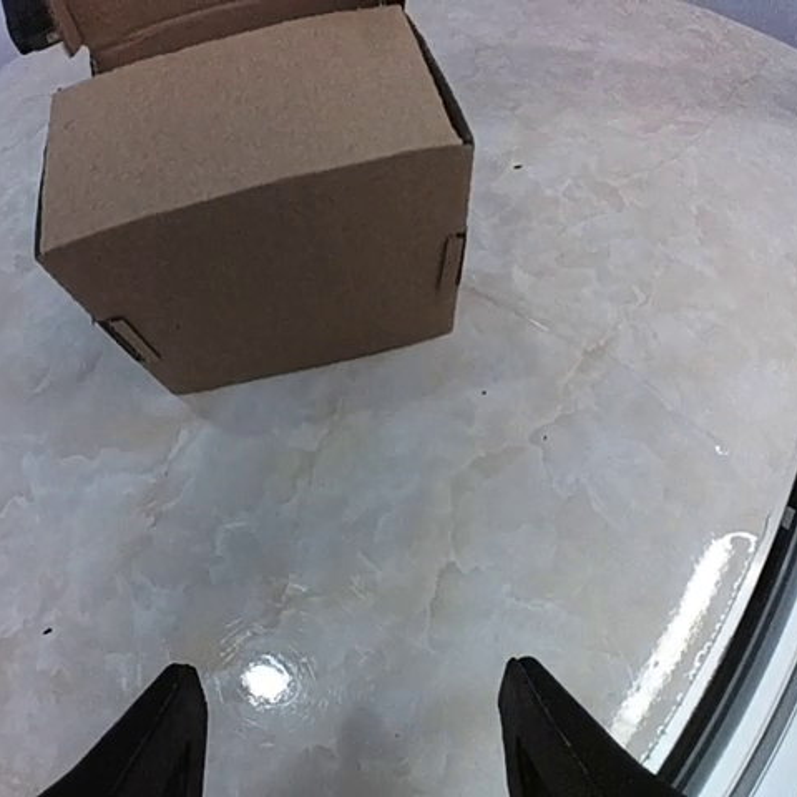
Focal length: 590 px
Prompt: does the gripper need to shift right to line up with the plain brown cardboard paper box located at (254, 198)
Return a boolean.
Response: False

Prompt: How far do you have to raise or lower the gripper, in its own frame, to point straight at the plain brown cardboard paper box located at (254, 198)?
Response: Up by 7 cm.

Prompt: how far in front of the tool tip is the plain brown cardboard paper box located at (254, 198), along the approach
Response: 8 cm.

